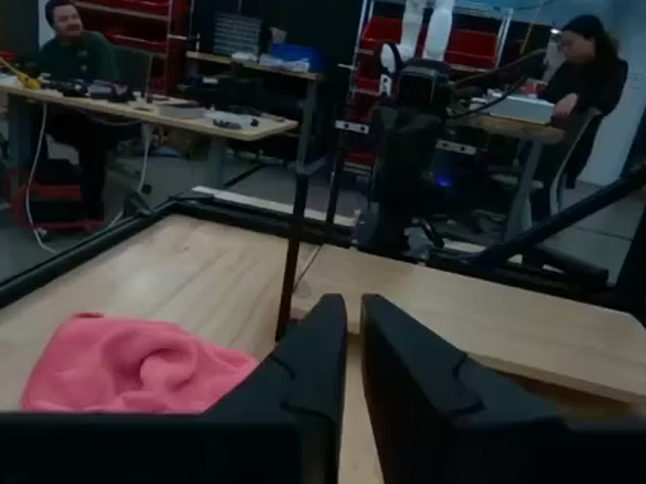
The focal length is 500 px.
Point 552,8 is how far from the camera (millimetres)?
Approx. 4148 millimetres
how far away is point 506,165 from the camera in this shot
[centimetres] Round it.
Approx. 267 centimetres
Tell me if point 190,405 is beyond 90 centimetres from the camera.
No
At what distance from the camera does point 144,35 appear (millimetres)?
Approx. 4416 millimetres
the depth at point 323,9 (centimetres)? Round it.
Approx. 430 centimetres
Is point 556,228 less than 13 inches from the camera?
No
